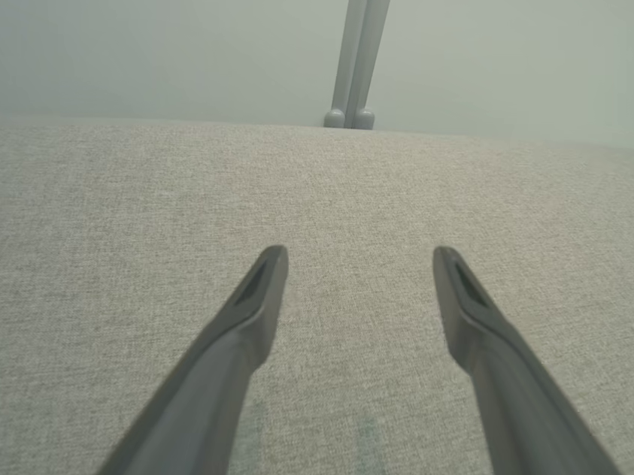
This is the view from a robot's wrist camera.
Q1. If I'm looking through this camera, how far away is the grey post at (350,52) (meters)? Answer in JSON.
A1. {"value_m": 0.563}

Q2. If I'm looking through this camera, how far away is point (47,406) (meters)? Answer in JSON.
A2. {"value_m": 0.142}

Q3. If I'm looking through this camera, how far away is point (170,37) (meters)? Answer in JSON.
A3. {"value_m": 0.492}

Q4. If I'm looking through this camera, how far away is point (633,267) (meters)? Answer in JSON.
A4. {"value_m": 0.251}

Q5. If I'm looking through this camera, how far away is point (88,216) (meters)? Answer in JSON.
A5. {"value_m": 0.211}

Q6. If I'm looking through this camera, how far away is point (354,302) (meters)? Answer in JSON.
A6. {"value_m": 0.194}

